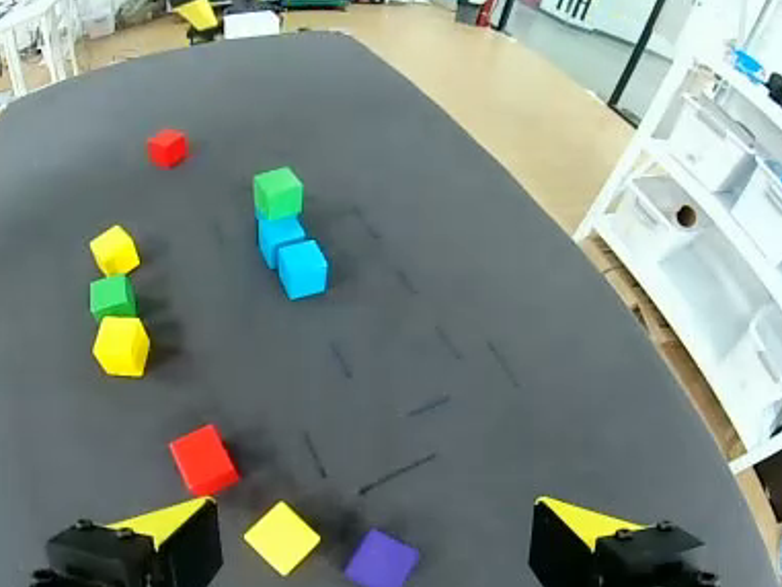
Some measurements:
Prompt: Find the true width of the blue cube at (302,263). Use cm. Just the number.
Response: 3.7

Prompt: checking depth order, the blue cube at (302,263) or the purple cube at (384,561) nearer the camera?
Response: purple cube

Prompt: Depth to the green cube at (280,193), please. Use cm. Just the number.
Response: 31.1

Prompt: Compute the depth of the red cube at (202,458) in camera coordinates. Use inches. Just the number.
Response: 8.9

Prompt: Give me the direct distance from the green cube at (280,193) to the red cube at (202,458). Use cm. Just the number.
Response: 20.3

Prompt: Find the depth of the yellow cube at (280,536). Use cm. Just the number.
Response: 21.2

